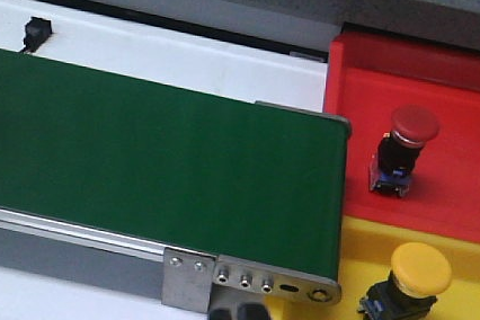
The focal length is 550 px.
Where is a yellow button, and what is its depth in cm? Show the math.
Position in the image: (421, 268)
Edges: (392, 269), (451, 269)
Apparent span = 451 − 392 = 59 px
Real span ≈ 3.6 cm
Distance from the camera = focal length × real span / apparent span = 550 × 3.6 / 59 = 33.6 cm
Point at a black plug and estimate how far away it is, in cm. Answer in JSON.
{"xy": [38, 30], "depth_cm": 56.4}
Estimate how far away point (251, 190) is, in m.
0.379
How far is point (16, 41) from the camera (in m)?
0.573
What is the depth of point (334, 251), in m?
0.354
